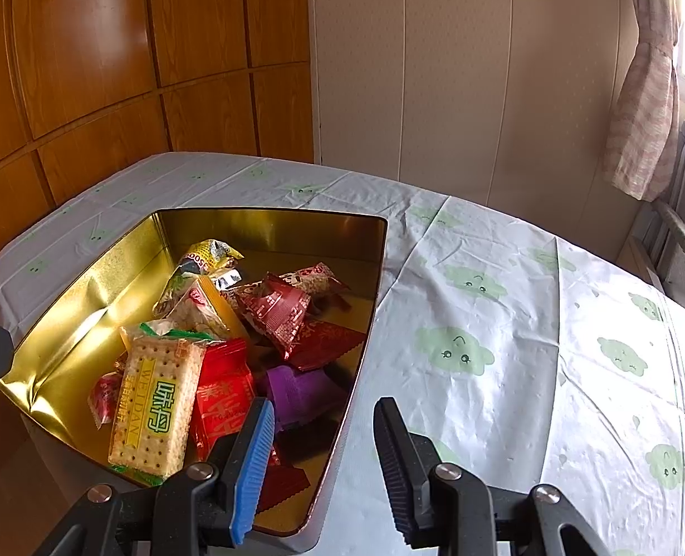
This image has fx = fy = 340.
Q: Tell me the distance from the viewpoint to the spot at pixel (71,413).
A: Maybe 19.7 centimeters.
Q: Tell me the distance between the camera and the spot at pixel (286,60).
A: Close to 115.3 centimeters.
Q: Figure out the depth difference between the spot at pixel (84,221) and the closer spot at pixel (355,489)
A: About 30.3 centimeters further away.
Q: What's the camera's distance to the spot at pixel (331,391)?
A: About 19.6 centimeters.
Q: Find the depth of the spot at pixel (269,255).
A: Looks like 36.0 centimeters.
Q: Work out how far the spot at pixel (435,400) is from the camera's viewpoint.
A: Approximately 22.2 centimeters.
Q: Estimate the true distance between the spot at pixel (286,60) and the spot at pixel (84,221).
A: It comes to 104.5 centimeters.
